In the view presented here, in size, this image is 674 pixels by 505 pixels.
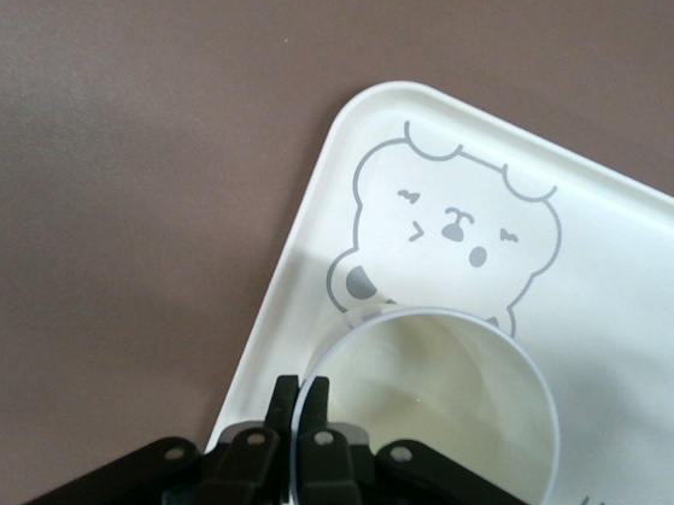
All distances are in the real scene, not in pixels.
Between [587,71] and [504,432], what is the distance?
0.168 metres

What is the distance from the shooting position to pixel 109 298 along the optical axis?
0.654 ft

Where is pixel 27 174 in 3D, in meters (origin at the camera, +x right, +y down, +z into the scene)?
(-0.129, -0.033, 0.191)

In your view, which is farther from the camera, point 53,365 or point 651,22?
point 651,22

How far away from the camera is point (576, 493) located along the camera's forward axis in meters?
0.231

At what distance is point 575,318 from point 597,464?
0.075m

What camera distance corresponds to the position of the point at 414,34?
0.206m

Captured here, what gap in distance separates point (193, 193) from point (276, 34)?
0.255 ft

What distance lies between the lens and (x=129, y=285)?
0.200 metres

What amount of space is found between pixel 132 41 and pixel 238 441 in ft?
0.545

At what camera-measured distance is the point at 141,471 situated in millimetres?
106

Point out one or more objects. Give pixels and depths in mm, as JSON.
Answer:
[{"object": "tray", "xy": [615, 252], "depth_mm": 224}]

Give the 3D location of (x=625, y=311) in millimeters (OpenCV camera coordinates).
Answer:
(139, 29, 227)

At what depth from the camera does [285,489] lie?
0.423ft

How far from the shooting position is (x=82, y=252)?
19.6cm

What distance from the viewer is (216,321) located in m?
0.206
